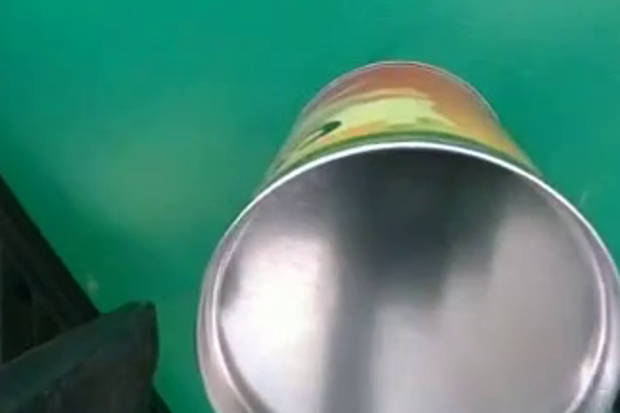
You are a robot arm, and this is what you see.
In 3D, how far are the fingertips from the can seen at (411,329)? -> 14 millimetres from the fingertips.
